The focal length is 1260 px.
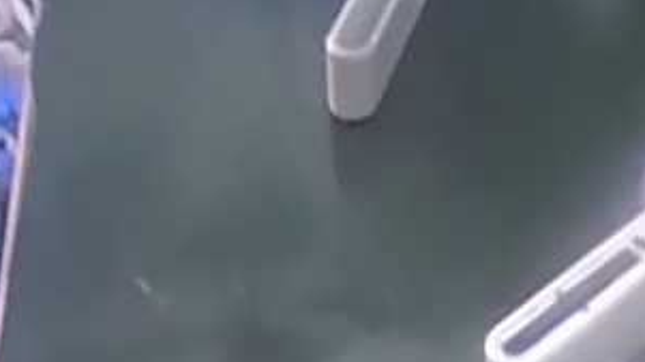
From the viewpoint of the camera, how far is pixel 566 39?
705 mm

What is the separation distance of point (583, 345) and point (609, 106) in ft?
1.028

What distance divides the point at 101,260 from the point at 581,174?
0.973 ft

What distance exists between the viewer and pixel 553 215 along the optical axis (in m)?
0.685

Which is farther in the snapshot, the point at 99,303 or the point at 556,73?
the point at 556,73

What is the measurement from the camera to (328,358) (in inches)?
18.11

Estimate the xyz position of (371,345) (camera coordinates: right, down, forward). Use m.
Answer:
(0.018, 0.061, 0.466)

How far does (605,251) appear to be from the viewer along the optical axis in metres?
0.437

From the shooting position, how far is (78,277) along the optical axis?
51.0 centimetres

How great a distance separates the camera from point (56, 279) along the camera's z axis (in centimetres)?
51.1

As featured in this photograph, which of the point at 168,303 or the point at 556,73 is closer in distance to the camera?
the point at 168,303

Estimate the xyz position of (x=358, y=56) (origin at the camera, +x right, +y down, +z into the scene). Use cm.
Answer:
(1.6, -5.4, 54.4)

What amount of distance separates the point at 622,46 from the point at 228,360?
0.343m

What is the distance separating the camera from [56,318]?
0.503 metres

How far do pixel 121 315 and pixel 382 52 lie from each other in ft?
0.538

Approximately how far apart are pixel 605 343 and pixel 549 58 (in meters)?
0.312

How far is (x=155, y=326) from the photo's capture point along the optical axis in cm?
48.6

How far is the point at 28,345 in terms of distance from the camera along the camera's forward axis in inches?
19.57

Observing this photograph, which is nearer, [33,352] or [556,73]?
[33,352]

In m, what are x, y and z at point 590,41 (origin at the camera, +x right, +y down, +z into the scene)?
(0.151, -0.078, 0.703)

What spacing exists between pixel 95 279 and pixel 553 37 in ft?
1.048
